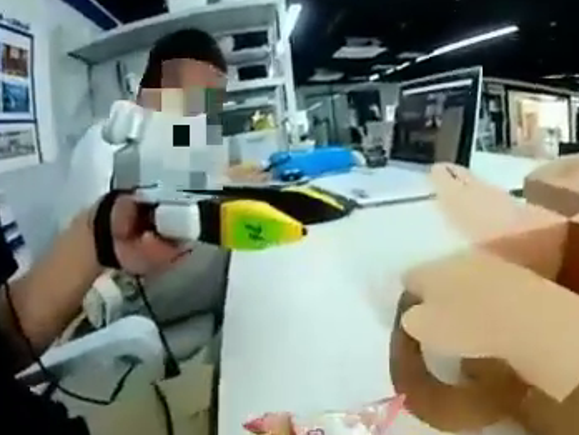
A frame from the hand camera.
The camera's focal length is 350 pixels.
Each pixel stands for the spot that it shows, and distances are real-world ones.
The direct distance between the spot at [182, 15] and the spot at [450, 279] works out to 2342 millimetres.
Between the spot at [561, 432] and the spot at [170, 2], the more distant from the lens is the spot at [170, 2].
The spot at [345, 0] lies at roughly 3703 millimetres from the camera.
